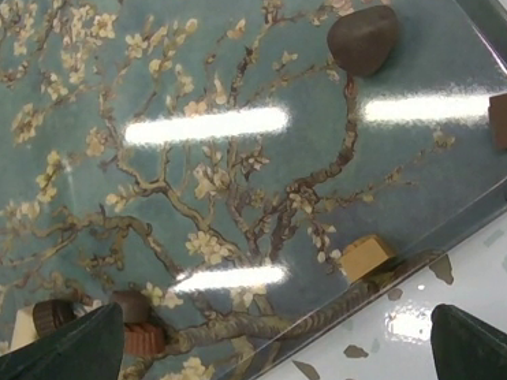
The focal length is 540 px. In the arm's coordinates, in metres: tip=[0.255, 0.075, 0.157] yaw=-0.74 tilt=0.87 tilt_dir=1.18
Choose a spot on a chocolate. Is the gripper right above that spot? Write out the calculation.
Chocolate: at (362, 38)
Going straight down, the gripper lands at: (374, 272)
Offset right in the picture ≈ -0.004 m
Offset up in the picture ≈ 0.108 m
Picture right, in the arm's axes = (cos(yaw), sin(yaw)) = (cos(-0.74), sin(-0.74)) = (0.738, -0.674)
Picture up, in the arm's axes = (-sin(yaw), cos(yaw)) = (0.674, 0.738)
Move = offset right × picture right + offset up × picture up = -0.004 × (0.738, -0.674) + 0.108 × (0.674, 0.738) = (0.070, 0.082) m
New position = tip + move = (0.255, 0.075) + (0.070, 0.082) = (0.325, 0.157) m
Distance to move = √(0.070² + 0.082²) = 0.108 m
Lined up (within 0.02 m)? 0.108 ≥ 0.02, so no
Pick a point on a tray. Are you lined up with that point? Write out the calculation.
Tray: at (129, 114)
Going straight down, the gripper lands at: (374, 272)
Offset right in the picture ≈ -0.152 m
Offset up in the picture ≈ 0.088 m
Picture right, in the arm's axes = (cos(yaw), sin(yaw)) = (cos(-0.74), sin(-0.74)) = (0.738, -0.674)
Picture up, in the arm's axes = (-sin(yaw), cos(yaw)) = (0.674, 0.738)
Move = offset right × picture right + offset up × picture up = -0.152 × (0.738, -0.674) + 0.088 × (0.674, 0.738) = (-0.053, 0.167) m
New position = tip + move = (0.255, 0.075) + (-0.053, 0.167) = (0.202, 0.242) m
Distance to move = √((-0.053)² + 0.167²) = 0.175 m
Lined up (within 0.02 m)? 0.175 ≥ 0.02, so no
